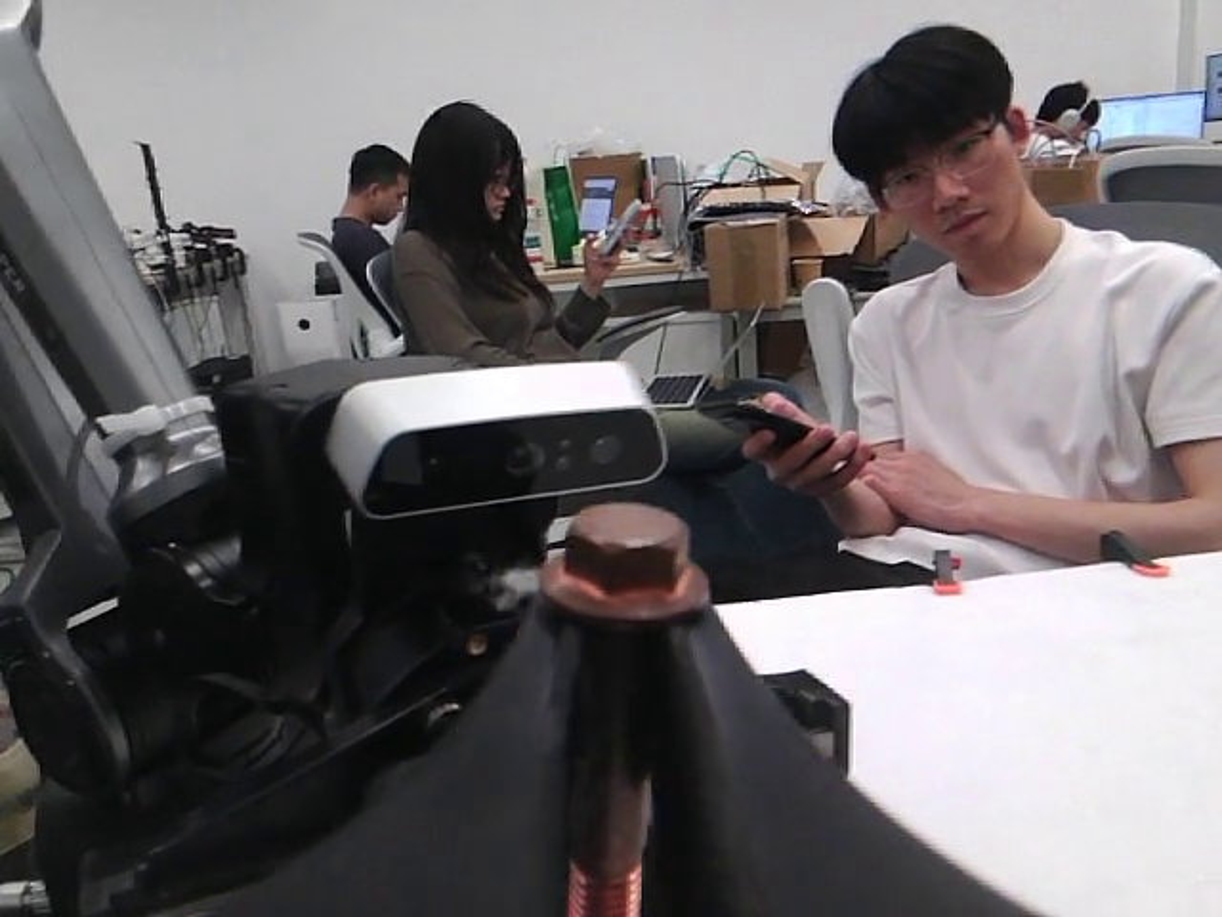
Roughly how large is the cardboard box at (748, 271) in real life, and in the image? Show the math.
Physical size ≈ 19.2 cm
Edges: (744, 220), (751, 309)
Size in the image = √((751 - 744)² + (309 - 220)²) = 89 px
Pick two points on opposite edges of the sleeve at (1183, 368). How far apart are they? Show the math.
Physical size ≈ 12.9 cm
Edges: (1183, 297), (1183, 442)
Size in the image = 442 - 297 = 145 px
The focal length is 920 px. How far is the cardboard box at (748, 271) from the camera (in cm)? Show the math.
Distance from the camera = focal length × physical size / size in the image = 920 × 19.2 / 89 = 198.5 cm
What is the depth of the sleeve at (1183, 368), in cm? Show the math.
Distance from the camera = focal length × physical size / size in the image = 920 × 12.9 / 145 = 81.8 cm
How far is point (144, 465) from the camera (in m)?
0.298
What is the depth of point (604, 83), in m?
3.359
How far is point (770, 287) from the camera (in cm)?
198.8
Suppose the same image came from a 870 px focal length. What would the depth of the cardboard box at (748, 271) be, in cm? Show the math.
Distance from the camera = focal length × physical size / size in the image = 870 × 19.2 / 89 = 187.7 cm
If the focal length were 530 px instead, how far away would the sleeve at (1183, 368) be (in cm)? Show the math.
Distance from the camera = focal length × physical size / size in the image = 530 × 12.9 / 145 = 47.2 cm
